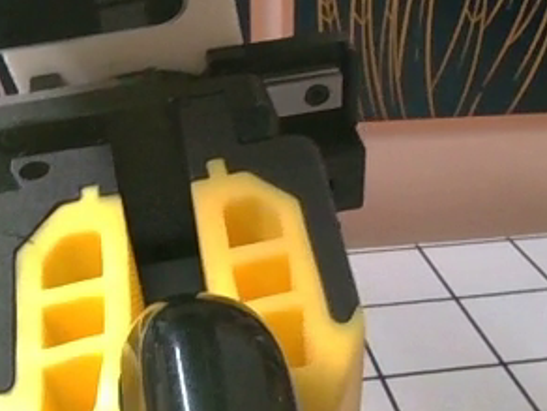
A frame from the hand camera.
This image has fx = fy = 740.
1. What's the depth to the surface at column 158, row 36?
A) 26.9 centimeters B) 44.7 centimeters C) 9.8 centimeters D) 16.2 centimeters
D)
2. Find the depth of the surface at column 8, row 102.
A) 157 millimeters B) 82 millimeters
A)
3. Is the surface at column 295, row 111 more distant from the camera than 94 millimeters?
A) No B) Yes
B)
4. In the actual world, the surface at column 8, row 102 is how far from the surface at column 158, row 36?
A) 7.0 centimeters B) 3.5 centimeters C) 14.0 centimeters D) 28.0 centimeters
B)
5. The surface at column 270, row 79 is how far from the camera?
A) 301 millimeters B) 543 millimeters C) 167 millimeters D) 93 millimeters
C)
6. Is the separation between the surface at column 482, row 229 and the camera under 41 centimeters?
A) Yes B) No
B)
